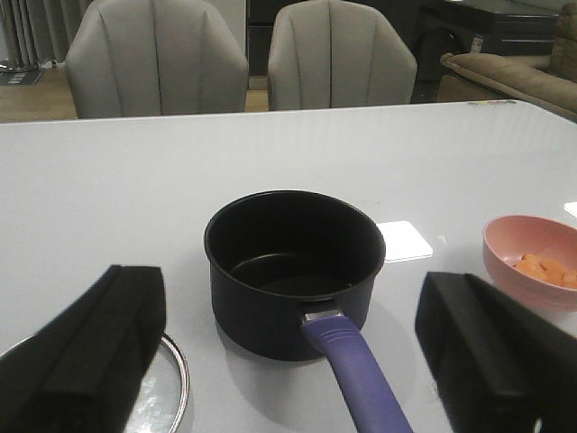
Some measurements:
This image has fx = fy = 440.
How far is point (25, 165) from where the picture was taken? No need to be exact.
About 27 in from the camera.
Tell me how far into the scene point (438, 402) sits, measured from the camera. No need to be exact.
15 in.
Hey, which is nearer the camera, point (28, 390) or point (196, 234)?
Point (28, 390) is nearer.
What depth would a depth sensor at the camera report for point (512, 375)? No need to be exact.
Depth: 3 in.
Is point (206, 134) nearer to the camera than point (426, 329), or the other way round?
Point (426, 329) is closest.
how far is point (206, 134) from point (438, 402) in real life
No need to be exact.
Straight line: 24 in.
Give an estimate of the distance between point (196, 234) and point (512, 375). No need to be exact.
Somewhere around 20 in.
